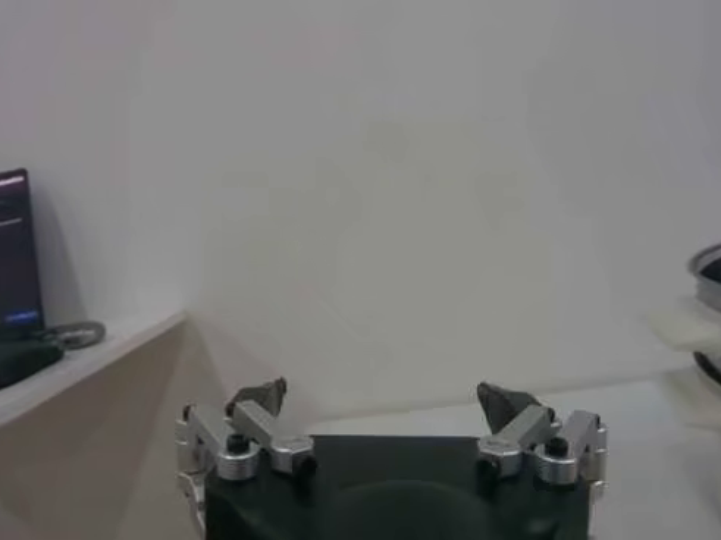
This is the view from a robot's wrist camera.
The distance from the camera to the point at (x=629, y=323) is twenty-six inches.
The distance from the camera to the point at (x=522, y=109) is twenty-five inches.
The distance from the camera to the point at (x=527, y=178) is twenty-five inches.
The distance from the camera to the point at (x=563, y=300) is twenty-six inches.
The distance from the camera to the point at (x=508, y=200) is twenty-six inches.
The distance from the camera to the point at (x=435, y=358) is twenty-eight inches.
